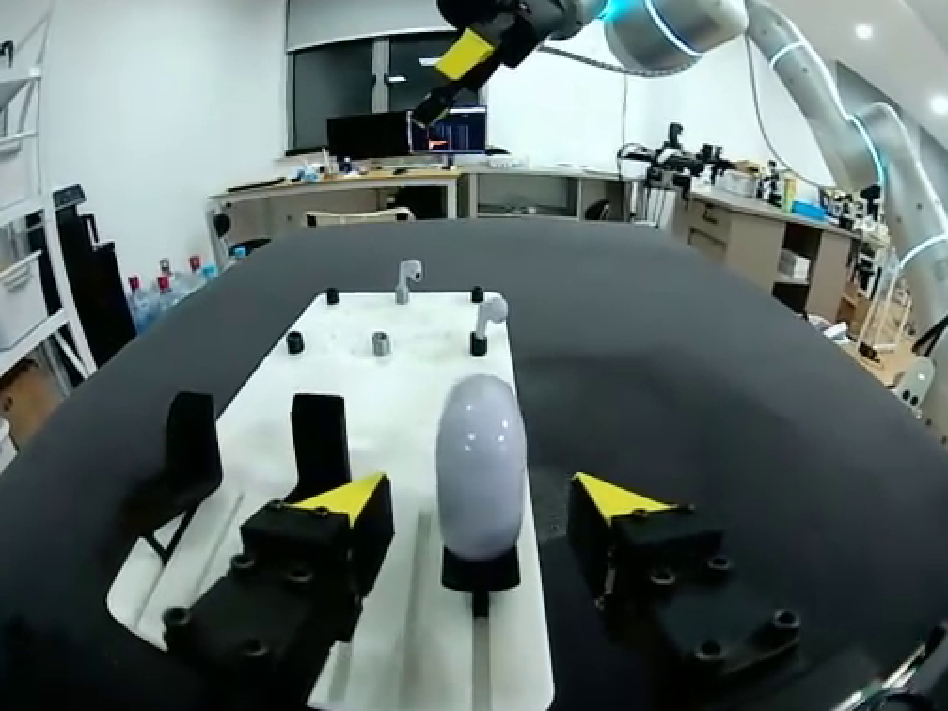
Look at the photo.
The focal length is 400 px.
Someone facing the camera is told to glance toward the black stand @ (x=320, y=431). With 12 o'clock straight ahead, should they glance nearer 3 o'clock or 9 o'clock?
3 o'clock
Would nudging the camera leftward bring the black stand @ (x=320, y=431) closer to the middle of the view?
Yes
